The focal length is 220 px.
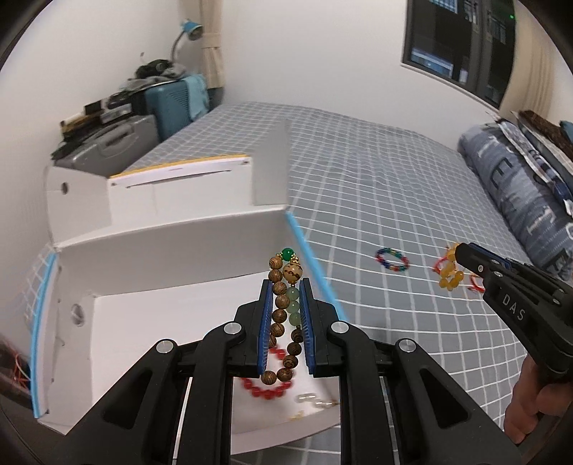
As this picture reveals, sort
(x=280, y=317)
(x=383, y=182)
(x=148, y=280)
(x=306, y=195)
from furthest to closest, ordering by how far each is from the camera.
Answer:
(x=383, y=182) > (x=306, y=195) > (x=148, y=280) > (x=280, y=317)

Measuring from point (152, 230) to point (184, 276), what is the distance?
0.306 ft

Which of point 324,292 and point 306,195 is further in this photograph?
point 306,195

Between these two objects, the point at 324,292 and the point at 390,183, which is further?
the point at 390,183

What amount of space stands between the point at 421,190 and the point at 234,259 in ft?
2.164

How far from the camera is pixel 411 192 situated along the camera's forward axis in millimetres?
614

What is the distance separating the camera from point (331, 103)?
1003 mm

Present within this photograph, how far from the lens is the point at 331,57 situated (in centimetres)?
83.1

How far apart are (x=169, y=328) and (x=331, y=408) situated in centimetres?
23.2

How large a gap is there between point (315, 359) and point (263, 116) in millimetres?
1068

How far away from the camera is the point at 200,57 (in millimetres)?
815

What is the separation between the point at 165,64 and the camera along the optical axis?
0.694 metres

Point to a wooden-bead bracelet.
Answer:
[281, 317]

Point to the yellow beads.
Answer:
(451, 275)

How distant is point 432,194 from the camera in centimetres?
63.3

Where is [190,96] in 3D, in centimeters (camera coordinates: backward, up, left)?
(-85.0, 67.6, 46.2)

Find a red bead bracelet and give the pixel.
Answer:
(267, 392)

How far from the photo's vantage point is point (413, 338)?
26.2 centimetres

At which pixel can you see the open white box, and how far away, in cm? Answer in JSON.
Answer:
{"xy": [179, 279], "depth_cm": 28.9}

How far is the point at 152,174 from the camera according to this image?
15.57 inches

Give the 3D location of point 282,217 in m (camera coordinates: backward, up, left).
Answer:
(-0.270, 0.021, 0.003)
